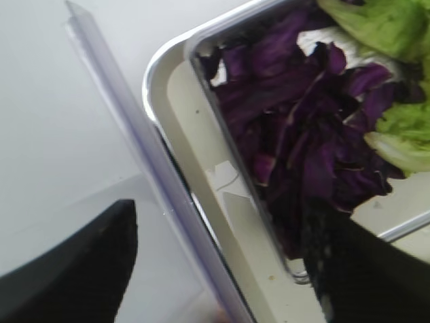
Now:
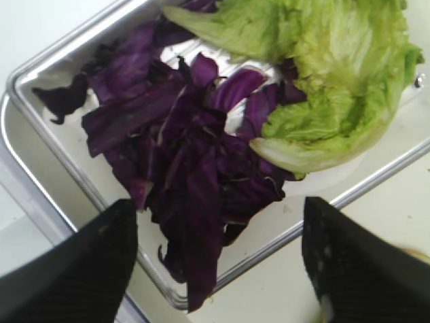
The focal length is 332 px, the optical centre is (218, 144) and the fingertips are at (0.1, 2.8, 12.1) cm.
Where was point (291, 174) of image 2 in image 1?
[398, 171]
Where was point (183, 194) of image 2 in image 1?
[298, 176]
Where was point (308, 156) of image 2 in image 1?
[419, 156]
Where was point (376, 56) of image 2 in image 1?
out of view
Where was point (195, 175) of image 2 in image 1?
[314, 159]
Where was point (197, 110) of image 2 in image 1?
[323, 97]
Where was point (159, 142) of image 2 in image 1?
[290, 122]
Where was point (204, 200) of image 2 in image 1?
[319, 184]
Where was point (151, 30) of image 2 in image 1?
[304, 13]
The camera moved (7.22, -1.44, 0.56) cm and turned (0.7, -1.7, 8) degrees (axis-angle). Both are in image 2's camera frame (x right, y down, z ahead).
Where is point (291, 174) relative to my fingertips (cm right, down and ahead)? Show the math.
Same point in image 1: (398, 171)
Lens distortion: small
Corrected for the turn = (398, 171) rotated by (-0.7, 1.7, -8) degrees = (413, 149)
Disparity in x = 413 - 291 = 122 px
Pixels from centre = 413 - 218 = 195 px
Depth = (focal length · move right - pixels from centre · move ahead) / disparity = (332 · 7.22 - 195 · 0.56) / 122 = (2397.04 - 109.2) / 122 = 2287.84 / 122 = 18.8 cm
Right of the camera = (x - centre x) · depth / focal length = (291 - 218) · 18.8 / 332 = 4.1 cm
Down from the camera = (y - centre y) · depth / focal length = (174 - 144) · 18.8 / 332 = 1.7 cm
Offset = (right, down, depth) - fingertips = (4.1, 1.7, 18.8) - (0.1, 2.8, 12.1) = (4.0, -1.1, 6.7) cm
Is that point where the fingertips would close? no
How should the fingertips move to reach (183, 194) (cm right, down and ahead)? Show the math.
Same point in image 1: (298, 176)
Lens distortion: small
Corrected for the turn = (298, 176) rotated by (-0.7, 1.7, -8) degrees = (313, 168)
Disparity in x = 313 - 183 = 130 px
Pixels from centre = 313 - 218 = 95 px
Depth = (focal length · move right - pixels from centre · move ahead) / disparity = (332 · 7.22 - 95 · 0.56) / 130 = (2397.04 - 53.2) / 130 = 2343.84 / 130 = 18.0 cm
Right of the camera = (x - centre x) · depth / focal length = (183 - 218) · 18.0 / 332 = -1.9 cm
Down from the camera = (y - centre y) · depth / focal length = (194 - 144) · 18.0 / 332 = 2.7 cm
Offset = (right, down, depth) - fingertips = (-1.9, 2.7, 18.0) - (0.1, 2.8, 12.1) = (-2.0, -0.1, 5.9) cm
Is that point where the fingertips would close? no
